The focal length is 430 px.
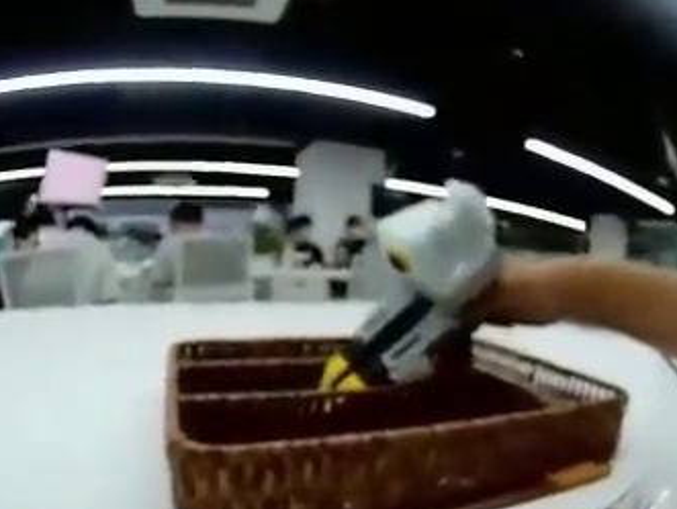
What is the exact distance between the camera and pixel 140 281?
2224mm

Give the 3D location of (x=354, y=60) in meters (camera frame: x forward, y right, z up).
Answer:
(3.270, 0.159, 1.591)

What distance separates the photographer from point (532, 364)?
1.361 feet

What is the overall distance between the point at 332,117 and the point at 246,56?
1.301m

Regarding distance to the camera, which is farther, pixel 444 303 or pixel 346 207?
pixel 346 207

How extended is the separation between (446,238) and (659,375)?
0.584m

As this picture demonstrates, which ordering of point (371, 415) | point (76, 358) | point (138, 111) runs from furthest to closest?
1. point (138, 111)
2. point (76, 358)
3. point (371, 415)

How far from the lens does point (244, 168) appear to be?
430.6 centimetres

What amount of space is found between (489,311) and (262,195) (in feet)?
13.707

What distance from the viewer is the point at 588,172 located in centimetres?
418.6

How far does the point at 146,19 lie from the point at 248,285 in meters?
1.988

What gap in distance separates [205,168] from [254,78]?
1.474 meters

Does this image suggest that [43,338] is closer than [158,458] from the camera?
No

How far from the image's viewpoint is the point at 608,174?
13.436ft

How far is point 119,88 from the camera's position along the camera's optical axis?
11.210 feet

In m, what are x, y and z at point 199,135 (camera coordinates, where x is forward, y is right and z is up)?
(4.036, -1.323, 1.223)

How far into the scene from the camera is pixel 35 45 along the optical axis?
2.349 metres

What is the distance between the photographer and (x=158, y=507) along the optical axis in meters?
0.192

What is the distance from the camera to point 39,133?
11.941 ft

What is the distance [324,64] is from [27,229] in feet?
8.404

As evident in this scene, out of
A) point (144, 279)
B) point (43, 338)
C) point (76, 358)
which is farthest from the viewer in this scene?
point (144, 279)

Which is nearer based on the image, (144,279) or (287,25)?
(144,279)

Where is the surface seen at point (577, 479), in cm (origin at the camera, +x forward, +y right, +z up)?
(23.8, 17.2, -14.3)
